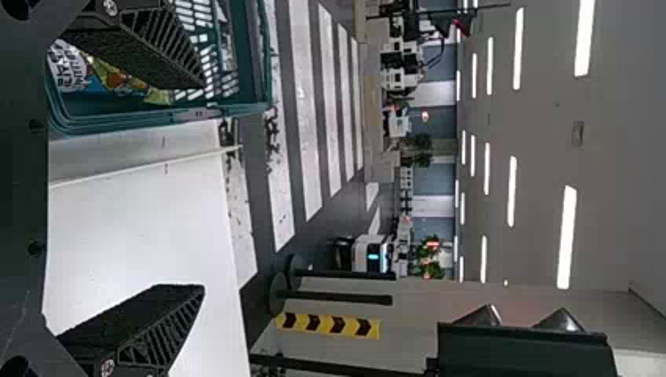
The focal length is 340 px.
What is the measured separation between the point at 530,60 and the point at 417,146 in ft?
26.939

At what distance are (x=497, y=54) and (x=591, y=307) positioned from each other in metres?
6.055

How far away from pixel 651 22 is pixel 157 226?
3432 mm

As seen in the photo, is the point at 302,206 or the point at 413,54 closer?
the point at 302,206

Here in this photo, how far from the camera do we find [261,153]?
2.412 meters

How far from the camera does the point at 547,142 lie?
4327 mm

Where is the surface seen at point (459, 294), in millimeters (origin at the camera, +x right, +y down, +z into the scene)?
(1029, 879, 2769)

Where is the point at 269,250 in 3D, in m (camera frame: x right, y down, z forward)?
(-0.470, 0.470, 2.514)

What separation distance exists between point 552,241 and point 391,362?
293.4 centimetres

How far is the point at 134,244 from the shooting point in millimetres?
426

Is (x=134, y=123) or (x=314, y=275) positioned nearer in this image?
(x=134, y=123)

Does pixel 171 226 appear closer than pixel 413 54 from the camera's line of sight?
Yes

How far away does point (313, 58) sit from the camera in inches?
140.34

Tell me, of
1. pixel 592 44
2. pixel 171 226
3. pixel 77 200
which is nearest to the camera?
pixel 77 200

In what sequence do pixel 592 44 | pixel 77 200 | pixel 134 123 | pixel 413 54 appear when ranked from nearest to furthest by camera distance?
pixel 134 123
pixel 77 200
pixel 592 44
pixel 413 54

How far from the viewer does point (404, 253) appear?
991.9cm

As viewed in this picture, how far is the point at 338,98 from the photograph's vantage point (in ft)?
15.155

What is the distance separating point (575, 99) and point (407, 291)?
2.720 metres

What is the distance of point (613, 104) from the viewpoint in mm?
2869

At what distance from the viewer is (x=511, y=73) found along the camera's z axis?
19.704ft

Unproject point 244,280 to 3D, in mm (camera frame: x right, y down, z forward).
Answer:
(-564, 594, 2157)

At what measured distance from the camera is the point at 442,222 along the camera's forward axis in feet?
43.055

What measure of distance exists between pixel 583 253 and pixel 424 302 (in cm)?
190.7
